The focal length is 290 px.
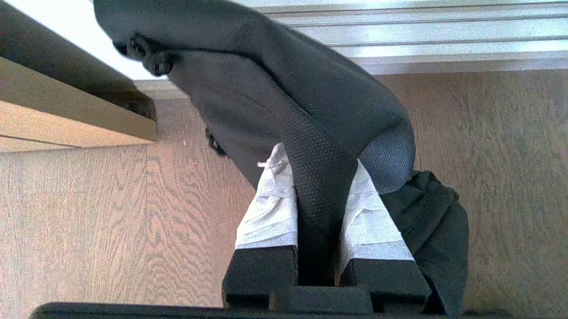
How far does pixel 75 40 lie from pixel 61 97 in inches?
3.79

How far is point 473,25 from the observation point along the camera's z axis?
513mm

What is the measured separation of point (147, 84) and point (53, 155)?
10.20 inches

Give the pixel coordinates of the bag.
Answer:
(284, 89)

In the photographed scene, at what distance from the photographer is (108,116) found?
406 millimetres

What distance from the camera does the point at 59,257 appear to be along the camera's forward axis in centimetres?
56.8

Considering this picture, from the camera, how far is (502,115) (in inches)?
22.64

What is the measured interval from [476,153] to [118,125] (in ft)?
2.123

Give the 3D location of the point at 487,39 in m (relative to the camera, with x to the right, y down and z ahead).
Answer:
(0.362, -0.224, 0.512)

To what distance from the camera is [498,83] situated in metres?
0.579

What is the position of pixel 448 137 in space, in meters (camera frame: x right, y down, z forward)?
(0.325, -0.053, 0.573)

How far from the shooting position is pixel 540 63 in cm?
56.1

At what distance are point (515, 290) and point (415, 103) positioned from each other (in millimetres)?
411

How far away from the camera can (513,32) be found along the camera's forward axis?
0.512m

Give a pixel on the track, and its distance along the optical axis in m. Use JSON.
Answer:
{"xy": [399, 40], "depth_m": 0.514}

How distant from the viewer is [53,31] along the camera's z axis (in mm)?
341
